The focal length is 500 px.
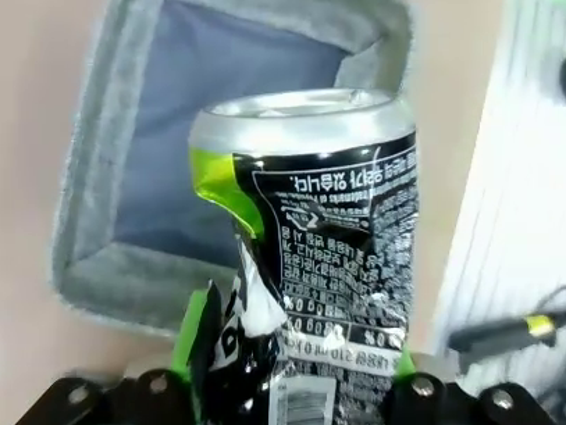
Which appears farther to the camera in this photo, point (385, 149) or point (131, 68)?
point (131, 68)

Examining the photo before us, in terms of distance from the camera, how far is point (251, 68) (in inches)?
15.92

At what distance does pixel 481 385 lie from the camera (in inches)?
25.95

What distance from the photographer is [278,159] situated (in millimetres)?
90

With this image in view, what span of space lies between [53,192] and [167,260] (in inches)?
4.44

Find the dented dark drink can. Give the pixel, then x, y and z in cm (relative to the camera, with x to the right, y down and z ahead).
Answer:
[316, 215], at (0.6, 0.1, 9.5)

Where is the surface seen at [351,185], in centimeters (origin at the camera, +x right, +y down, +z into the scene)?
(1.3, -0.5, 9.2)

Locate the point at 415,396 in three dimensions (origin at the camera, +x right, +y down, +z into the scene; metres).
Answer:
(0.029, 0.041, 0.104)

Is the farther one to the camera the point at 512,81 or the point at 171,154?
the point at 512,81

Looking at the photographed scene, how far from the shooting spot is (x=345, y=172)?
3.57 inches

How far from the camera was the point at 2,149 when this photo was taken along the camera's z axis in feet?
1.24

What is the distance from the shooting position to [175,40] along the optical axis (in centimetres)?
38.9

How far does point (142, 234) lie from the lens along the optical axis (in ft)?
1.33

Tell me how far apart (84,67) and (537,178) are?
58.6 cm

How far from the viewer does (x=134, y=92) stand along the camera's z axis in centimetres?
38.8

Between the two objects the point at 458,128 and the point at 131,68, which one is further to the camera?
the point at 458,128

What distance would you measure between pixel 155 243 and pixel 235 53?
0.17 meters
